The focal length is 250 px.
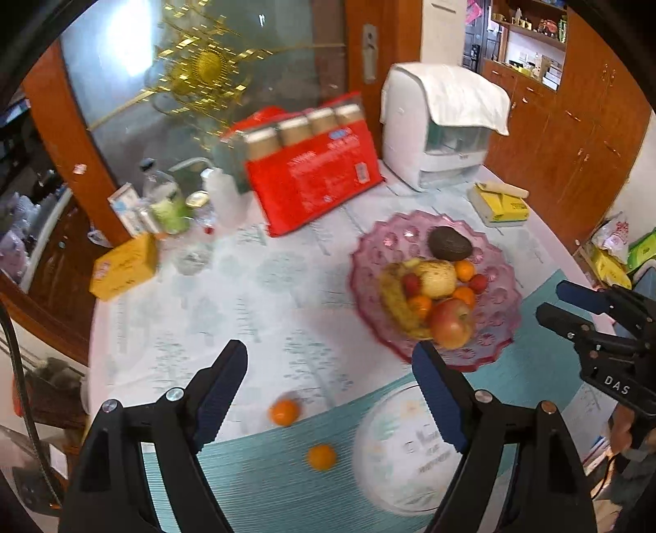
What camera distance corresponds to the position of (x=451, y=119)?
14.11 inches

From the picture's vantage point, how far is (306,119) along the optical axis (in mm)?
396

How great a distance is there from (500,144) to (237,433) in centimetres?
236.5

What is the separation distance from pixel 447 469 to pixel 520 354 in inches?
8.95

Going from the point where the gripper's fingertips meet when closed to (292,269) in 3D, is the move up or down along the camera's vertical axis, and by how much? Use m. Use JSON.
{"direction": "up", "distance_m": 0.049}

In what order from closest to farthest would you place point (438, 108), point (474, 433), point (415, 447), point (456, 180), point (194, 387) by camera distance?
point (474, 433)
point (194, 387)
point (415, 447)
point (438, 108)
point (456, 180)

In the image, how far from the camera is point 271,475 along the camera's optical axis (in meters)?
0.256

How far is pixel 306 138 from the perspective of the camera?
401mm

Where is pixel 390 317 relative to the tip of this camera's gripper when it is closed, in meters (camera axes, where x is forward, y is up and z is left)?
(0.206, -0.020, -0.088)

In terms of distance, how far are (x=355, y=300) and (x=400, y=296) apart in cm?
6.8

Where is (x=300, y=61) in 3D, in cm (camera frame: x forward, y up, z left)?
(40.1, 47.7, 5.7)

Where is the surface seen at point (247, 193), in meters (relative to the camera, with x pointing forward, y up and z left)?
(0.576, 0.207, 0.195)

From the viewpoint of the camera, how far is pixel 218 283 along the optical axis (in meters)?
0.432

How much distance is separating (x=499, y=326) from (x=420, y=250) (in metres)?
0.191

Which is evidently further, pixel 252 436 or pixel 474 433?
pixel 252 436

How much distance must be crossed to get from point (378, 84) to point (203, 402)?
66.9 cm

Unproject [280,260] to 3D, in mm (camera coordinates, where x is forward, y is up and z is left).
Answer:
(453, 32, 83)

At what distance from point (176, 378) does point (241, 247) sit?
277 millimetres

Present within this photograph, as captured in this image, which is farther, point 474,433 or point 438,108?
point 438,108

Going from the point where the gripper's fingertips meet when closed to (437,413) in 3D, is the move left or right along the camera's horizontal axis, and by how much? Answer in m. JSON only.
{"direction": "right", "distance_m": 0.042}

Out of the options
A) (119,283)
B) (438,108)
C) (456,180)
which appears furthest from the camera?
(456,180)

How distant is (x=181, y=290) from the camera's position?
0.427m

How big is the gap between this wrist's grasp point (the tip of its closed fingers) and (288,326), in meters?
0.261

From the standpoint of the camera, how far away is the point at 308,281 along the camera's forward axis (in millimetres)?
425

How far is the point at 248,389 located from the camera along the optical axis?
327mm

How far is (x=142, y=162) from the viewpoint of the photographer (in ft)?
1.175

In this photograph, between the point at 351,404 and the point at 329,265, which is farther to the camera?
the point at 329,265
